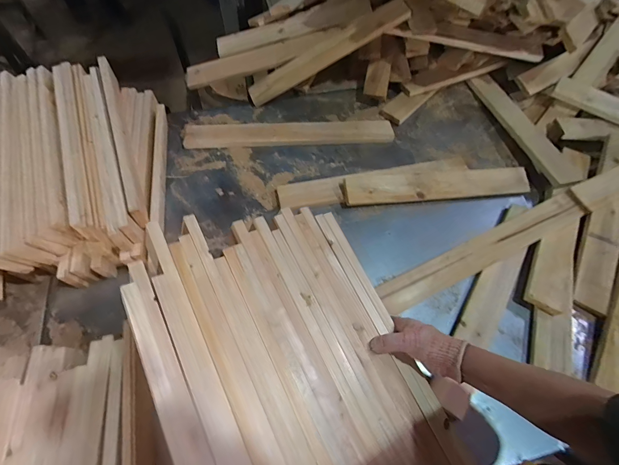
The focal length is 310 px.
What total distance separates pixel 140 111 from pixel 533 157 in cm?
110.7

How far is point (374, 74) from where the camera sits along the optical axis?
0.996 metres

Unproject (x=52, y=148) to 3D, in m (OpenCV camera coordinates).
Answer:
(-0.562, -0.182, 0.679)

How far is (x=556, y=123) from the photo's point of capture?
36.44 inches

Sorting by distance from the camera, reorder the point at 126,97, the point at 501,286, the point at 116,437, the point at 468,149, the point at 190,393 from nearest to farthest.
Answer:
1. the point at 190,393
2. the point at 116,437
3. the point at 501,286
4. the point at 126,97
5. the point at 468,149

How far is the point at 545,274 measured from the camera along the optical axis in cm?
71.1

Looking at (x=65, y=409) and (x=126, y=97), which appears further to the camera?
(x=126, y=97)

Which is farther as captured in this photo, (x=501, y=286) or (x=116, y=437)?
(x=501, y=286)

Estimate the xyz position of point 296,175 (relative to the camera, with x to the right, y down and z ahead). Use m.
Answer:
(-0.036, -0.155, 0.844)

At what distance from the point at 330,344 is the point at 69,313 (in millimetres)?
551

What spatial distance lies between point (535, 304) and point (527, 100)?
0.710 m

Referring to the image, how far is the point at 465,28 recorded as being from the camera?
99.0cm

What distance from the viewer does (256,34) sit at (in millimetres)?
1030

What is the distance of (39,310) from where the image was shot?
649 mm

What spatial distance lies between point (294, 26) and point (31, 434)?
1.190m

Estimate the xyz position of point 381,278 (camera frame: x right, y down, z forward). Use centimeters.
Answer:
(16.7, 10.6, 71.9)

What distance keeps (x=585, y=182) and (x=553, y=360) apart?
502 millimetres

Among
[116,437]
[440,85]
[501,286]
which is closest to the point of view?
[116,437]

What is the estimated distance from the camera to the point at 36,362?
53.2 centimetres

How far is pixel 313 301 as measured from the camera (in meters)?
0.523

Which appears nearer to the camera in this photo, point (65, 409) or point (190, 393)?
point (190, 393)

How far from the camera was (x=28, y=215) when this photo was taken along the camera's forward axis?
23.30 inches

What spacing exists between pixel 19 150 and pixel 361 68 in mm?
938
